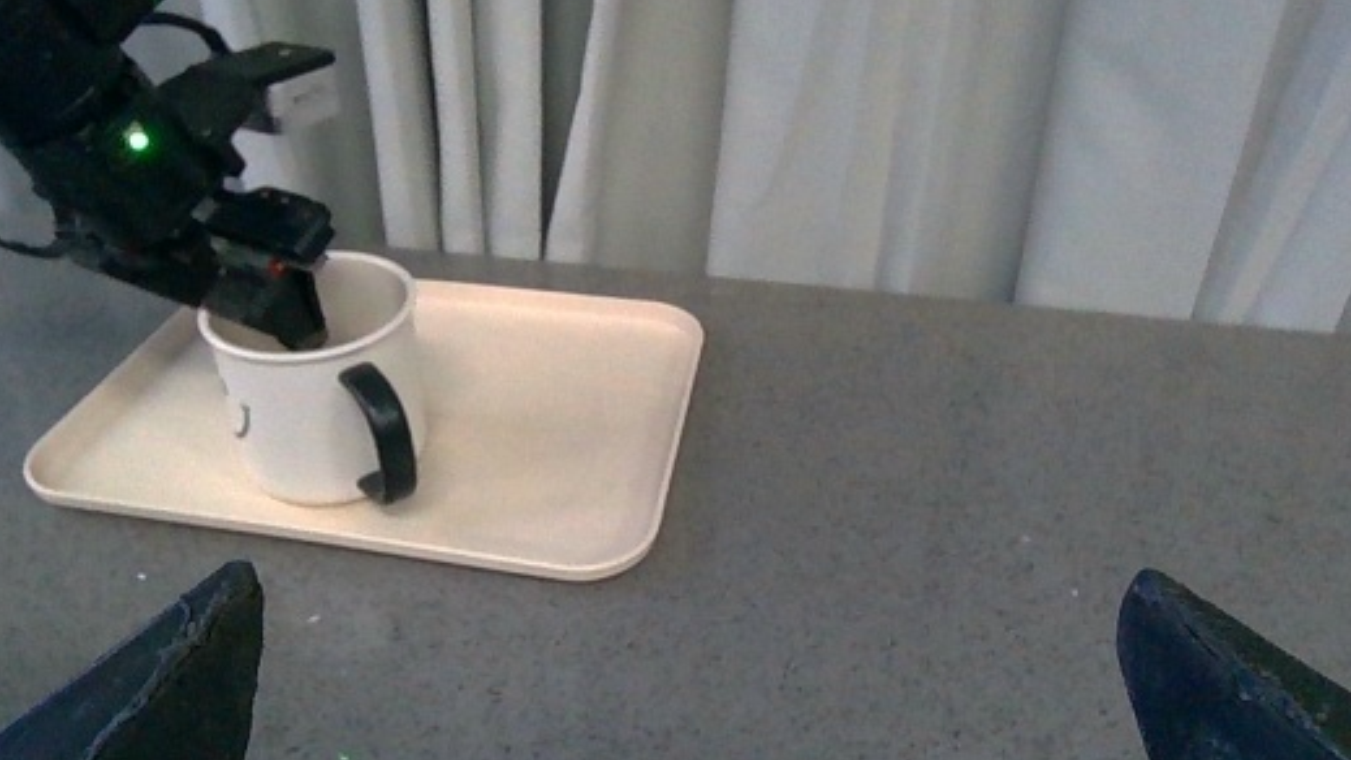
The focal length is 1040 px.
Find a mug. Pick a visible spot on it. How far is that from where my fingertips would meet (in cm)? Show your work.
Where the fingertips would meet: pixel (688, 599), depth ≈ 10.0 cm
Mug: pixel (326, 420), depth ≈ 44.2 cm
Forward = object depth − fingertip depth = 44.2 − 10.0 = 34.2 cm
Right of the fingertips ≈ -12.7 cm
Down from the fingertips ≈ 0.1 cm
Distance = √(forward² + right² + down²) = √(34.2² + (-12.7)² + 0.1²) = 36.5 cm
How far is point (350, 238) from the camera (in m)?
0.736
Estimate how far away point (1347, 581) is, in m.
0.439
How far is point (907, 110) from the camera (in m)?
0.594
